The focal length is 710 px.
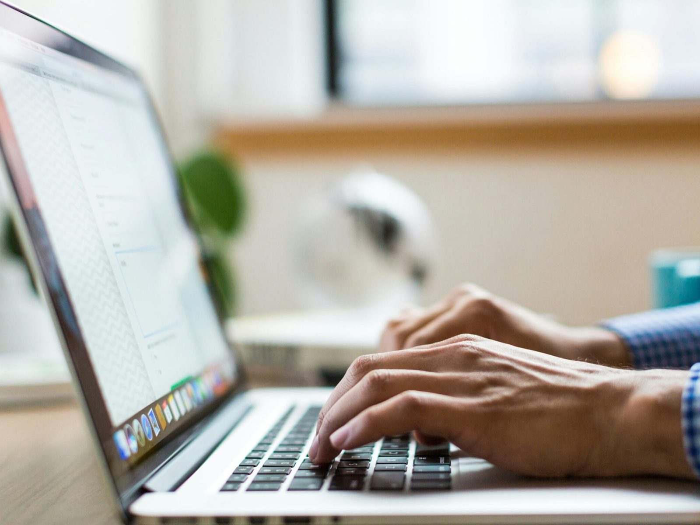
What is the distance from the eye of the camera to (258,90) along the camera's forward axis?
5.28ft

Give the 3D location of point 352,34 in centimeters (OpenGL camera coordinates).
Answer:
(1, 56, -175)

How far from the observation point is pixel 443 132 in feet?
4.84

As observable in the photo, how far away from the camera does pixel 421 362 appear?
438mm

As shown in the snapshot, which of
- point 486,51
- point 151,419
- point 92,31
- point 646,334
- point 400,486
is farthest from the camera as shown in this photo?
point 486,51

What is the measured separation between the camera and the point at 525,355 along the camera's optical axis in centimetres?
45

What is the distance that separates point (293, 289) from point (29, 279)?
2.39 ft

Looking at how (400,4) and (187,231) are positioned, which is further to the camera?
(400,4)

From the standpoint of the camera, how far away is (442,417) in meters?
0.39

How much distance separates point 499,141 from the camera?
1460mm

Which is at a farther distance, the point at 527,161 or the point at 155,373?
the point at 527,161

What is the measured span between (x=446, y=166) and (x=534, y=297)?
0.33 m

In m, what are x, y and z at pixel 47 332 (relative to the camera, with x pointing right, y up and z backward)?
(-0.44, -0.10, -1.06)

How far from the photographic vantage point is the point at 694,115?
4.50 ft

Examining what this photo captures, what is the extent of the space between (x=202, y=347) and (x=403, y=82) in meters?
1.28

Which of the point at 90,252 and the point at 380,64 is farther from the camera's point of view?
the point at 380,64

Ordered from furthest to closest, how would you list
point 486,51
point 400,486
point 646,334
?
point 486,51
point 646,334
point 400,486

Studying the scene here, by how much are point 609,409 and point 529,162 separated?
111 centimetres

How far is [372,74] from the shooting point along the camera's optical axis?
5.75 feet

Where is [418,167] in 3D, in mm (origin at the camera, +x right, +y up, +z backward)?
(144, 201, -1499)

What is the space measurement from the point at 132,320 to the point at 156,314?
0.05 meters

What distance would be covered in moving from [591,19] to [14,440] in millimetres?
1574

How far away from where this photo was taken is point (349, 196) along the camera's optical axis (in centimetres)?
108
